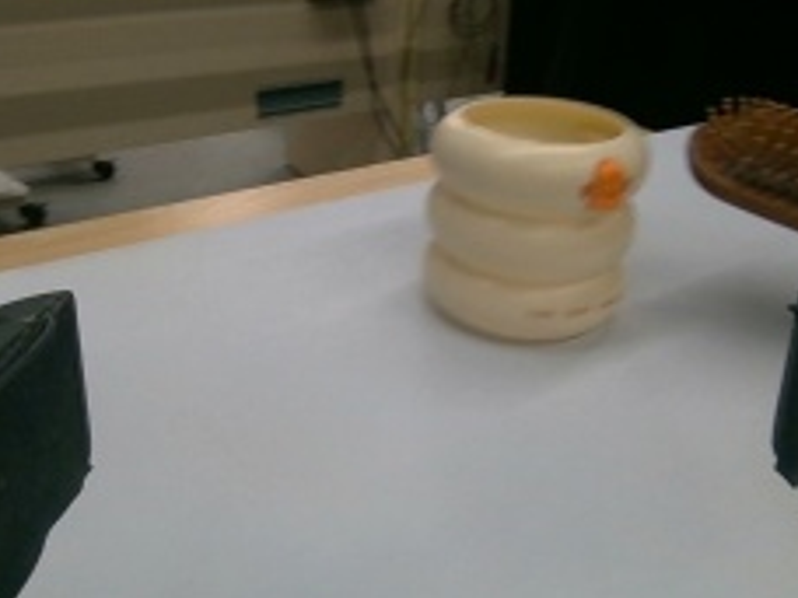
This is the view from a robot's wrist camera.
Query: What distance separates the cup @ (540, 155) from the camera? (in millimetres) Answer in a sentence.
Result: The cup @ (540, 155) has a depth from the camera of 324 millimetres.
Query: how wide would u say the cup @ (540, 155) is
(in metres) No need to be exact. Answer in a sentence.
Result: The estimated width of the cup @ (540, 155) is 0.10 metres.
